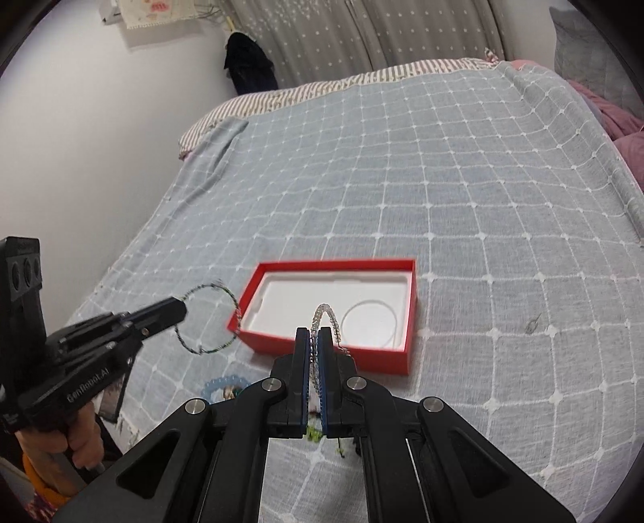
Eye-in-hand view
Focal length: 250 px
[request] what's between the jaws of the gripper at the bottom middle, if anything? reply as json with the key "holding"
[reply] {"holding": "silvery beaded bracelet"}
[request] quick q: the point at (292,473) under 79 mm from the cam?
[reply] Nope.
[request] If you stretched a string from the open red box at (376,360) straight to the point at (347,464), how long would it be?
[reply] Around 101 mm, point to point.
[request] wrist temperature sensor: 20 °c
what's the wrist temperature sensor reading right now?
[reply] the wrist temperature sensor reads 20 °c.
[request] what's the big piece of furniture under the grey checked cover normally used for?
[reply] it's a bed, so it's normally used for sleeping or resting.
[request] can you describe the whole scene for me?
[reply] it's a bedroom with a bed covered in a grey checked spread, and an open red box with a white inside sits on it. there are bracelets in and around the box, with black gripper jaws in front and a hand on another black device at the left. a white wall and patterned curtains are in the background.
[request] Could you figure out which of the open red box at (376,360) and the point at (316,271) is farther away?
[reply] The point at (316,271), by depth.
